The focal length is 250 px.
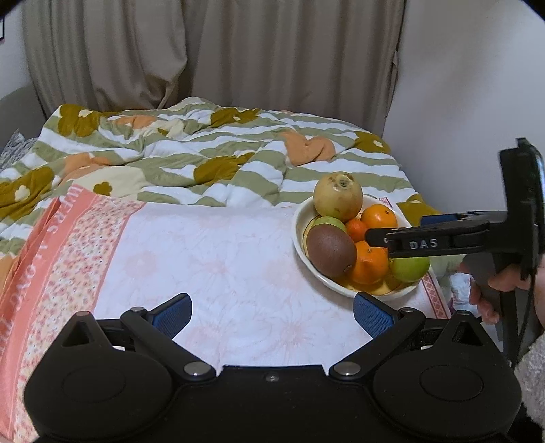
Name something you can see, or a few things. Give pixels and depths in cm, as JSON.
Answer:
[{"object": "bare towel", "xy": [218, 252], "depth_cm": 33.5}]

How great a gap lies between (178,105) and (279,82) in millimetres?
545

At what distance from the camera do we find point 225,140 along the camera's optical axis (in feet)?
2.953

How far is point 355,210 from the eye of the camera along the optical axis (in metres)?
0.335

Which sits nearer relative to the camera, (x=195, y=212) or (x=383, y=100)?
(x=195, y=212)

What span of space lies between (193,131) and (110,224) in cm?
75.9

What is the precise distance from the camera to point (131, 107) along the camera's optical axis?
1.103 meters

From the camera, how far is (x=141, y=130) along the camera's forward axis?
0.881m

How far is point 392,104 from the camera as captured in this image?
1.124 meters

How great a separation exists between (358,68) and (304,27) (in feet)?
1.226

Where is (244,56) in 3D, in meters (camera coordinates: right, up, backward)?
(-0.145, 0.945, -1.080)

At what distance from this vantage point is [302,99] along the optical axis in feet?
4.193

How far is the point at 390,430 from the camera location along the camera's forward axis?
3.6 centimetres

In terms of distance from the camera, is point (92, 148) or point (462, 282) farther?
point (92, 148)

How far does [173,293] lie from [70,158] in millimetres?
850

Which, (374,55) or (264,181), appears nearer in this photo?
(264,181)

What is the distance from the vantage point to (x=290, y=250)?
349mm

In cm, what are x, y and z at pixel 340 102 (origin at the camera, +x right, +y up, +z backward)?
(40.1, 79.2, -131.1)
